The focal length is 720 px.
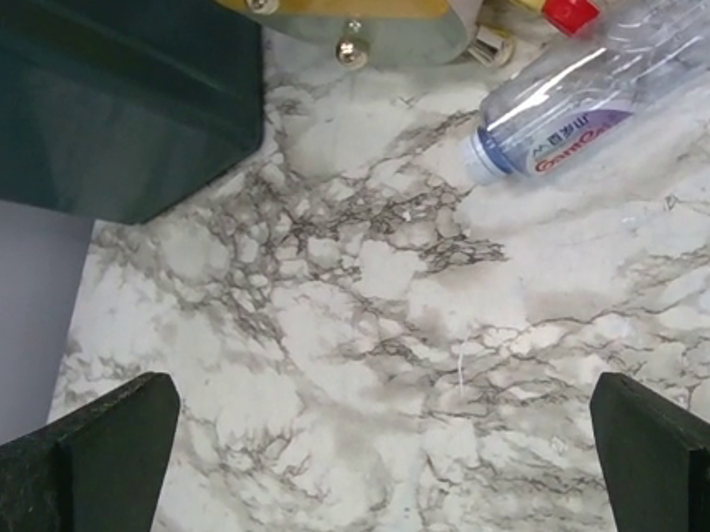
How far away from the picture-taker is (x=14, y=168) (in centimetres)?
61.0

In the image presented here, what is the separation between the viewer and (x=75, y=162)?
2.009ft

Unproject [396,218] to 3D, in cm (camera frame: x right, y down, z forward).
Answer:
(3.0, -3.3, 51.1)

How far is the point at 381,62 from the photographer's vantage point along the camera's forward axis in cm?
51.9

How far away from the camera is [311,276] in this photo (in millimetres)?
561

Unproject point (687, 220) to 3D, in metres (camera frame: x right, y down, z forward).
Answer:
(0.174, -0.024, 0.365)

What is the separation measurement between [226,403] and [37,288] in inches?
13.95

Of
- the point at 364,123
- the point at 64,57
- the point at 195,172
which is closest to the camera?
the point at 64,57

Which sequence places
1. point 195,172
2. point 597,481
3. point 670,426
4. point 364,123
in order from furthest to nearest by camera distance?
1. point 195,172
2. point 364,123
3. point 597,481
4. point 670,426

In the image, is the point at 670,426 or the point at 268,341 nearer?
the point at 670,426

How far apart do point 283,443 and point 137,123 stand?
10.58 inches

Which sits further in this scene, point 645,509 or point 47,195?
point 47,195

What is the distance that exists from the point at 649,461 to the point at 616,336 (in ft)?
0.931

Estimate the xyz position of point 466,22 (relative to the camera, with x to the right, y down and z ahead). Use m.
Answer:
(0.063, -0.137, 0.407)

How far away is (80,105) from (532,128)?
0.333 m

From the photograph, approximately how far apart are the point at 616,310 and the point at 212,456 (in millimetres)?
363

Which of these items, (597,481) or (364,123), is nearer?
(597,481)

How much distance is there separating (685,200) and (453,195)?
0.156 metres

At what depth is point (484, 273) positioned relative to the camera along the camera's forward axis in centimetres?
44.8

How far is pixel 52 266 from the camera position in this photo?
0.845 meters

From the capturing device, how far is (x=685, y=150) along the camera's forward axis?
1.229 feet

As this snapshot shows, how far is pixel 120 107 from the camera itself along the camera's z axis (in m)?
0.551

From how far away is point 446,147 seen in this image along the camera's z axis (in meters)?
0.492
